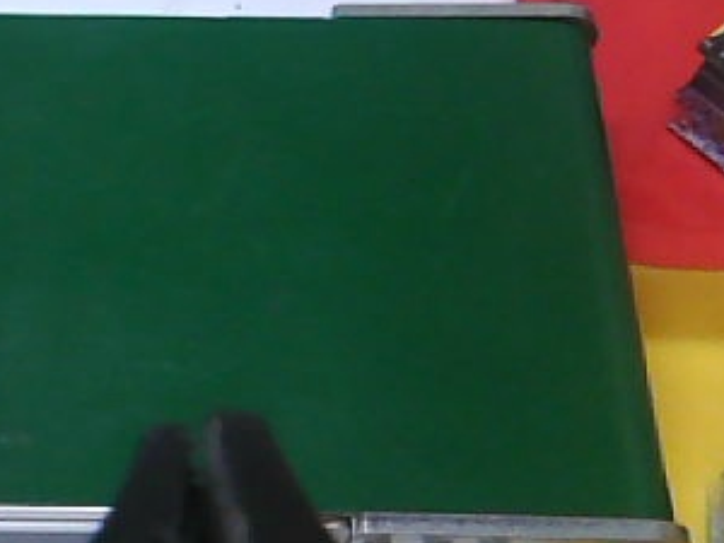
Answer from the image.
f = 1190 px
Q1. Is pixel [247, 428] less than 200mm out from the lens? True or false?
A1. True.

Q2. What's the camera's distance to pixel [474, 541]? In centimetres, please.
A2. 29.7cm.

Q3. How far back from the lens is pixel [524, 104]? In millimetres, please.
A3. 349mm.

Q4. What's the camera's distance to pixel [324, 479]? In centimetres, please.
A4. 29.5cm.

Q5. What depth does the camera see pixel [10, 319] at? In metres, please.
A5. 0.302m.

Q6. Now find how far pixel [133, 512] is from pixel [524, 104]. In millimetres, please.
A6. 272mm.

